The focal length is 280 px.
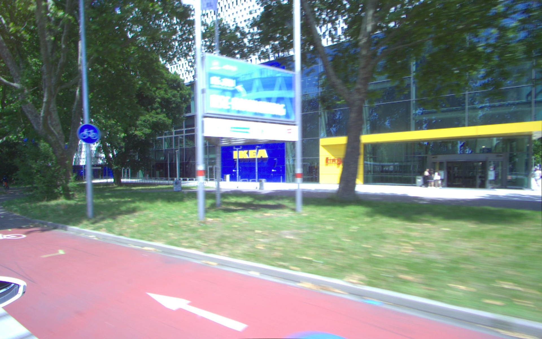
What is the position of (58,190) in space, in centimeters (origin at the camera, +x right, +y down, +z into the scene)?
(-1021, 72, 1331)

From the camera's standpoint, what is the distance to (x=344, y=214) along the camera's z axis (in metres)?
8.53

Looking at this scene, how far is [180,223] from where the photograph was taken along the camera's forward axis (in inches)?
282

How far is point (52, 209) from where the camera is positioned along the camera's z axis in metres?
10.2

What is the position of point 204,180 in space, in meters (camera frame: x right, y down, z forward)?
(-1.73, 0.14, 7.17)

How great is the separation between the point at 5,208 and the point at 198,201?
786cm

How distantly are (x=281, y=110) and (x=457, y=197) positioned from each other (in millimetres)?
16297

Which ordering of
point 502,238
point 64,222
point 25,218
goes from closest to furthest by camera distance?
point 502,238, point 64,222, point 25,218

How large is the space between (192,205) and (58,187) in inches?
326

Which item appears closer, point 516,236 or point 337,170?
point 516,236

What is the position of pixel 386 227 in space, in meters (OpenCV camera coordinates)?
(2.76, 1.21, 6.66)

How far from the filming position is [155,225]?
7.10 m

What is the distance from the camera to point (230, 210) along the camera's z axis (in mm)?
9408

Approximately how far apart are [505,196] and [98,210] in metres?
23.7

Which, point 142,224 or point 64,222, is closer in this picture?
point 142,224

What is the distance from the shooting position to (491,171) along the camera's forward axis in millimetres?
27151

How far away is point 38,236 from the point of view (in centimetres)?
692

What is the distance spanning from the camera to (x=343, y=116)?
165 ft

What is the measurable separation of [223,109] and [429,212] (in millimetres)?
7198

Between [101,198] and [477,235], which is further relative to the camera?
[101,198]

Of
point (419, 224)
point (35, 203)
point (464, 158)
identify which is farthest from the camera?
point (464, 158)

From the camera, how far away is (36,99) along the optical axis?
13074 mm

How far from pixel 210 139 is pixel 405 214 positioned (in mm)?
6504
